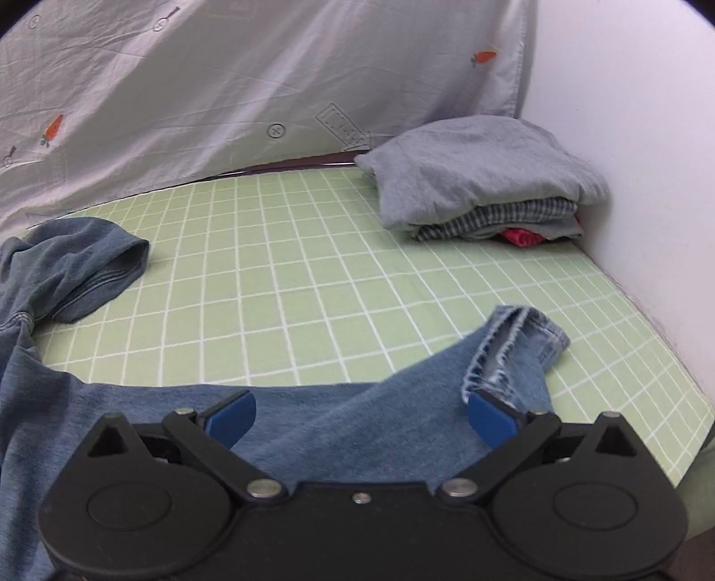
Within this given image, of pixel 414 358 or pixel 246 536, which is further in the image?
pixel 414 358

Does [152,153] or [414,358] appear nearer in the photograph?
[414,358]

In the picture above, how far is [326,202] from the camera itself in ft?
1.424

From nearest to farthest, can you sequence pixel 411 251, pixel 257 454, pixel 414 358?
1. pixel 257 454
2. pixel 414 358
3. pixel 411 251

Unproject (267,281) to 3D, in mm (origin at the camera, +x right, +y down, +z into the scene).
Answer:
(-96, -26, 316)

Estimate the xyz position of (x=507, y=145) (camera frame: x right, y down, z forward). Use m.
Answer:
(0.187, -0.215, 0.372)

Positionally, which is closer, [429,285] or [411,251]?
[429,285]

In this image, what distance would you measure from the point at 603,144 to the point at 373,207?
1.288ft

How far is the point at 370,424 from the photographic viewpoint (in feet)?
0.669

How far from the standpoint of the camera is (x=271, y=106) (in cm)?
45.5

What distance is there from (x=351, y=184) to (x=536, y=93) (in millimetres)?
408

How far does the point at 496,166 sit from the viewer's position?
34.8cm

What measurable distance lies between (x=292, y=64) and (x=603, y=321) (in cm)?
56.4

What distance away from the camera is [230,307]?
288 millimetres

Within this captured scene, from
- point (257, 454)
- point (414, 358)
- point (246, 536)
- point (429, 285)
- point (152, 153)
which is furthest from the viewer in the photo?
point (152, 153)

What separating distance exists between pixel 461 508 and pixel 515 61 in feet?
2.267

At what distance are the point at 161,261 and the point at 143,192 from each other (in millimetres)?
253

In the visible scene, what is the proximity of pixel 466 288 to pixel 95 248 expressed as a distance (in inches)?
16.47

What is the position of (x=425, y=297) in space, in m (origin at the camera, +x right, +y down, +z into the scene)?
(0.057, -0.010, 0.313)

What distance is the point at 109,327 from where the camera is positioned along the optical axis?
25.8 centimetres

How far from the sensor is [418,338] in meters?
0.277

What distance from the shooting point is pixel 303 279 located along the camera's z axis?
0.321 meters

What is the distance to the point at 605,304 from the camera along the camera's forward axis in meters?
0.329
